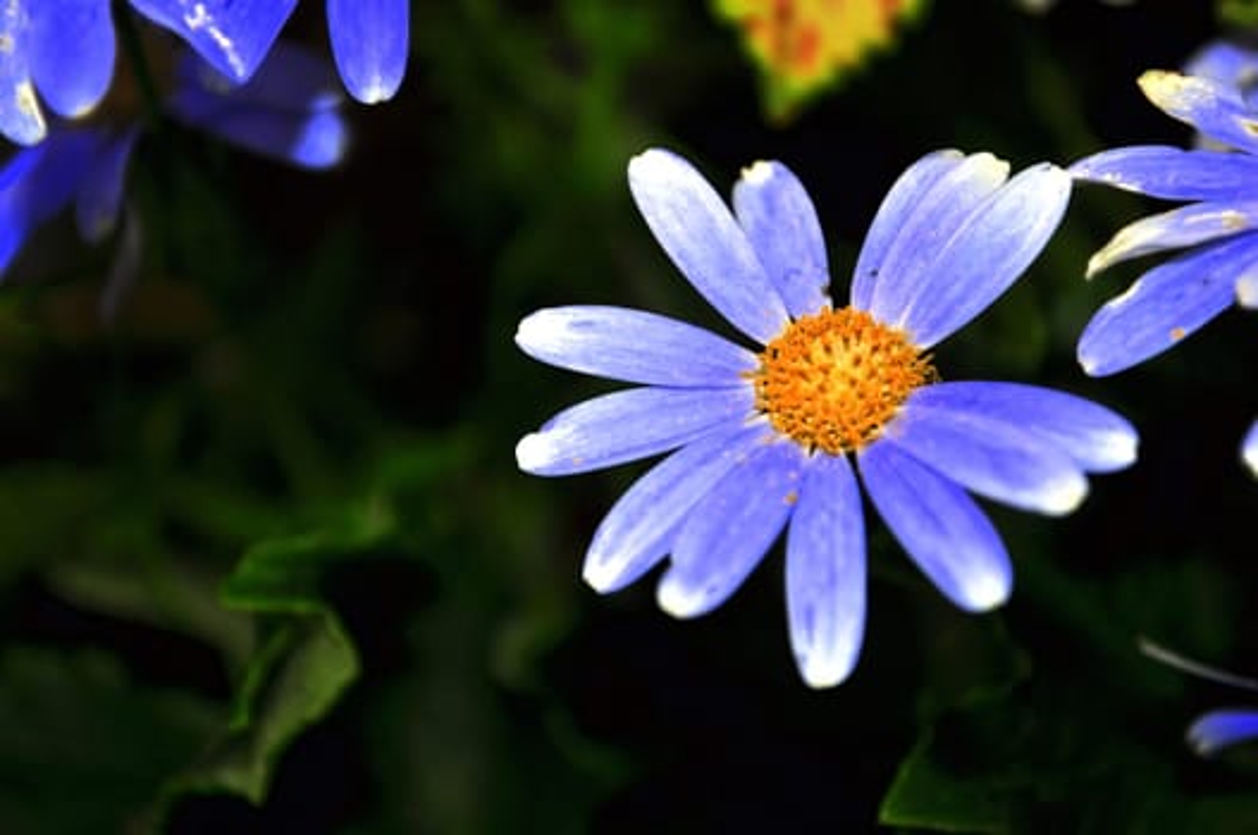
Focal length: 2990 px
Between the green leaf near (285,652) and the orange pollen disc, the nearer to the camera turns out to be the orange pollen disc.
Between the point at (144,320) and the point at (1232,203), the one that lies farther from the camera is the point at (144,320).
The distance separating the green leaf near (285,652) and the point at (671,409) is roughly 4.5 cm.
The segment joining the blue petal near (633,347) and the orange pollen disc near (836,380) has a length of 1.2 cm.
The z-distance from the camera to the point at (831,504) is 17.1 cm.
